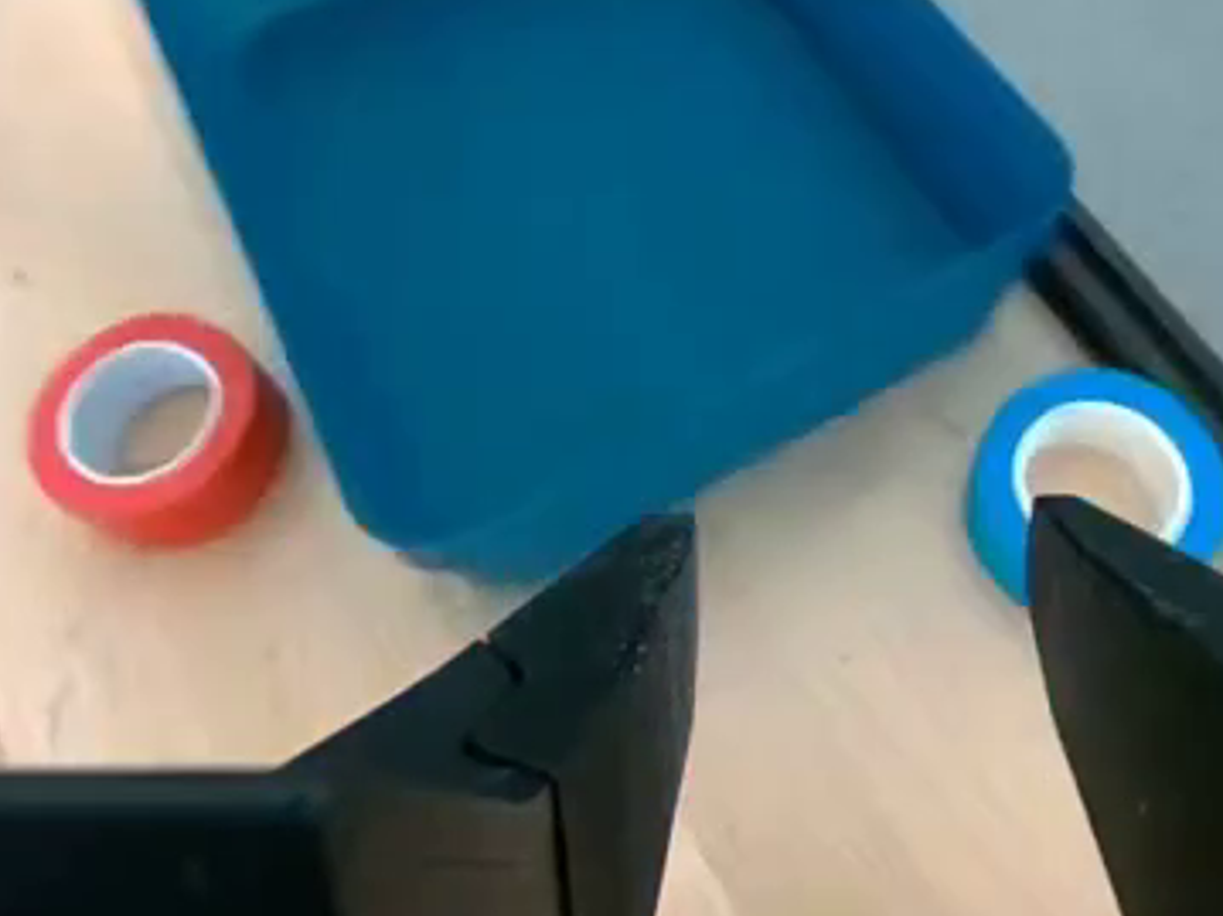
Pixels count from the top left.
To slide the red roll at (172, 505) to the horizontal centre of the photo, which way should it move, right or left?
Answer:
right
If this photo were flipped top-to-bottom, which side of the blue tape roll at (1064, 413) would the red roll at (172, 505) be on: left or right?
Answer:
left
